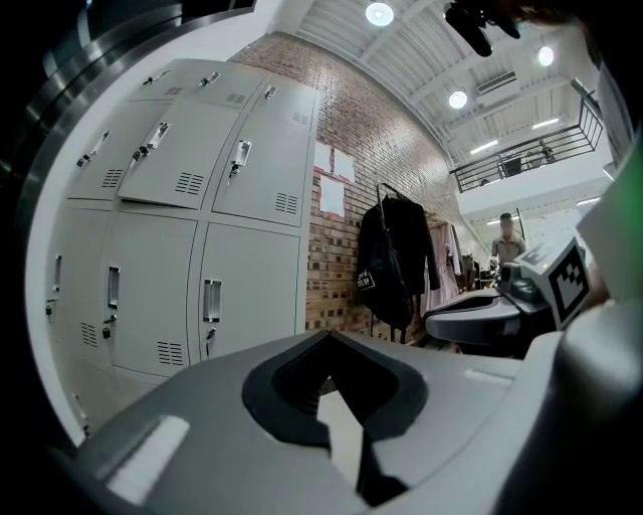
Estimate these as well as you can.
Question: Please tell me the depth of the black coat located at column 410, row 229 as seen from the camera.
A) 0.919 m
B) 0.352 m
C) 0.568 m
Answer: A

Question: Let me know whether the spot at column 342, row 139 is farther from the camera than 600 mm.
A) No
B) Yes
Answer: B

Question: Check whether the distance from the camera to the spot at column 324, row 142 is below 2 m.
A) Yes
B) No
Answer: A

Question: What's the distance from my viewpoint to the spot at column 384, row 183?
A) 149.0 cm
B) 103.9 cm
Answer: B

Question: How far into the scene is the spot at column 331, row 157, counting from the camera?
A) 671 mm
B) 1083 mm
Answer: B

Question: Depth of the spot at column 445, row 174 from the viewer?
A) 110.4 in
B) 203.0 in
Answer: A

